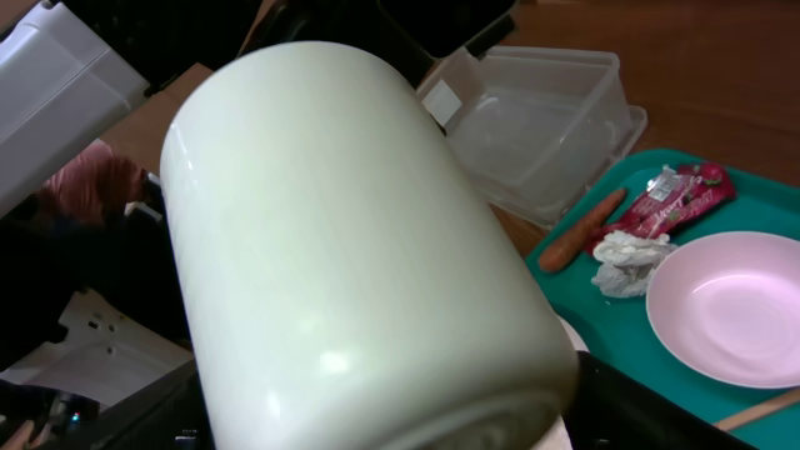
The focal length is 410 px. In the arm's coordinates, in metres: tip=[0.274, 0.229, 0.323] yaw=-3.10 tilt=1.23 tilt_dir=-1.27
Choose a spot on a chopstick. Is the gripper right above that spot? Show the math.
Chopstick: at (763, 410)
Where the gripper would land: (395, 372)
Gap right in the image: about 0.086 m
Gap up in the image: about 0.054 m (as if seen from straight overhead; perspective puts the point's pixel below the landing spot)
Image right, in the arm's axes = (cos(yaw), sin(yaw)) = (cos(-3.10), sin(-3.10)) = (-0.999, -0.042)
Image up, in the arm's axes = (-sin(yaw), cos(yaw)) = (0.042, -0.999)
Move = gap right * image right + gap up * image up = 0.086 * (-0.999, -0.042) + 0.054 * (0.042, -0.999) = (-0.084, -0.058) m
New position = tip + move = (0.274, 0.229) + (-0.084, -0.058) = (0.190, 0.171) m
Length of the move = sqrt((-0.084)^2 + (-0.058)^2) = 0.102 m
Lined up (within 0.02 m)? 0.102 >= 0.02, so no
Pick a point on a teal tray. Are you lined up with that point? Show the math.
Teal tray: at (609, 323)
Where the gripper would land: (395, 372)
Gap right in the image: about 0.010 m
Gap up in the image: about 0.149 m
Image right, in the arm's axes = (cos(yaw), sin(yaw)) = (cos(-3.10), sin(-3.10)) = (-0.999, -0.042)
Image up, in the arm's axes = (-sin(yaw), cos(yaw)) = (0.042, -0.999)
Move = gap right * image right + gap up * image up = 0.010 * (-0.999, -0.042) + 0.149 * (0.042, -0.999) = (-0.004, -0.149) m
New position = tip + move = (0.274, 0.229) + (-0.004, -0.149) = (0.270, 0.080) m
Length of the move = sqrt((-0.004)^2 + (-0.149)^2) = 0.149 m
Lined up (within 0.02 m)? 0.149 >= 0.02, so no
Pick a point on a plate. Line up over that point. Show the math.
Plate: at (723, 293)
Where the gripper would land: (395, 372)
Gap right in the image: about 0.102 m
Gap up in the image: about 0.140 m
Image right, in the arm's axes = (cos(yaw), sin(yaw)) = (cos(-3.10), sin(-3.10)) = (-0.999, -0.042)
Image up, in the arm's axes = (-sin(yaw), cos(yaw)) = (0.042, -0.999)
Move = gap right * image right + gap up * image up = 0.102 * (-0.999, -0.042) + 0.140 * (0.042, -0.999) = (-0.096, -0.144) m
New position = tip + move = (0.274, 0.229) + (-0.096, -0.144) = (0.178, 0.085) m
Length of the move = sqrt((-0.096)^2 + (-0.144)^2) = 0.173 m
Already lined up (within 0.02 m)? 0.173 >= 0.02, so no
